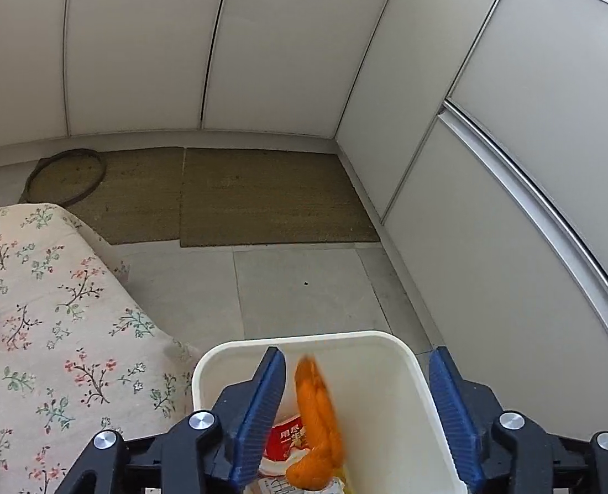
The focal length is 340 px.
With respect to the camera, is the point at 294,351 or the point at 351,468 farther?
the point at 351,468

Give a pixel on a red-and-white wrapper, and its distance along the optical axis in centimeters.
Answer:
(285, 445), 41.4 centimeters

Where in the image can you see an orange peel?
[318,425]

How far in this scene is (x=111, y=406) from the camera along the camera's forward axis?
0.785 feet

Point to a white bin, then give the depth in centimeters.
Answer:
(387,445), 36.2 centimeters

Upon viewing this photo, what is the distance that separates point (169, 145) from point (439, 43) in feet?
2.51

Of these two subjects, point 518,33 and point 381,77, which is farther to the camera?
point 381,77

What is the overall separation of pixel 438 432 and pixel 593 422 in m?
0.23

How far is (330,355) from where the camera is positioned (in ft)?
1.12

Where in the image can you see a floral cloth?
(56, 326)

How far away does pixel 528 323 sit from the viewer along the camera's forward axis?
15.39 inches

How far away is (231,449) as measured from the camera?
7.0 cm

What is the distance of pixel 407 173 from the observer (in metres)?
0.68

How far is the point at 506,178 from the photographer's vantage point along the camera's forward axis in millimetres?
431

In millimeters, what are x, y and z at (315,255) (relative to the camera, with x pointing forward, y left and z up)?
(790, -26, -18)

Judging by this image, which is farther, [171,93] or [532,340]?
[171,93]

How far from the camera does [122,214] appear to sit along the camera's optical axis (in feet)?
2.44

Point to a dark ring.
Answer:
(67, 177)

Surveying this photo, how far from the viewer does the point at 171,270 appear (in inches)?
26.47

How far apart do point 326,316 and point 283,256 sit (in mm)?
173

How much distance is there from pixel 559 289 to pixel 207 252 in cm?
65.8

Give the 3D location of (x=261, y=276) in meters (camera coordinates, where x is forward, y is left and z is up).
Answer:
(0.714, 0.091, -0.061)
